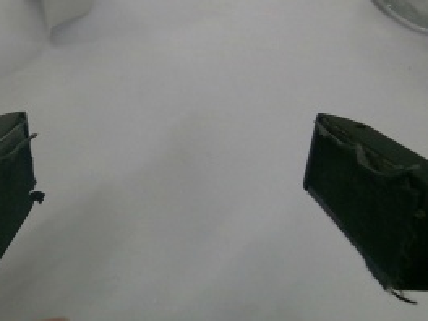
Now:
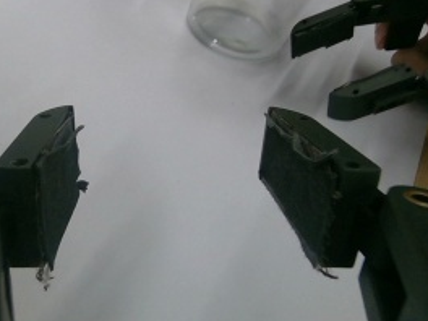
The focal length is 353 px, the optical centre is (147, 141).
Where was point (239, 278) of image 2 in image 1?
hidden
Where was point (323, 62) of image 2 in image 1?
out of view
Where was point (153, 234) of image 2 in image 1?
hidden
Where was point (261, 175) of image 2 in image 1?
on the gripper
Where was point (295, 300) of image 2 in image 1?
out of view
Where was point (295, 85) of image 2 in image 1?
out of view
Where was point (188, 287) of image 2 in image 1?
hidden
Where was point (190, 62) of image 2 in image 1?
[368, 23]
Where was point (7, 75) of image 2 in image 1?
out of view
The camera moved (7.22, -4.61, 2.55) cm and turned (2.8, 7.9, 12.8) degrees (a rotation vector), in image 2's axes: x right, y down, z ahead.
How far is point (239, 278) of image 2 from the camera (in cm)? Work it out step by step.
In image 1: hidden, so can't triangulate
Depth ≈ 16.3 cm
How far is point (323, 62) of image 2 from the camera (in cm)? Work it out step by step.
In image 1: out of view, so can't triangulate
Depth ≈ 28.7 cm
